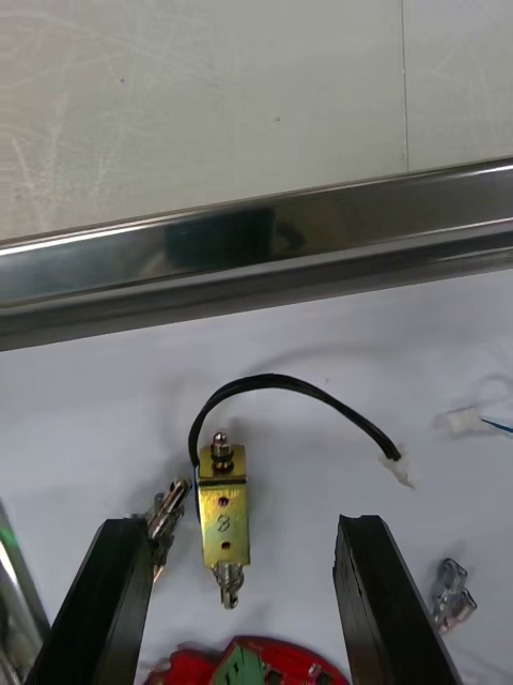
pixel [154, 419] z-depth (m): 0.119
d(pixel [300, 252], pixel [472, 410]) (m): 0.083
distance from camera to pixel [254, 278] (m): 0.106
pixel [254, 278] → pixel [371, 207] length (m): 0.037
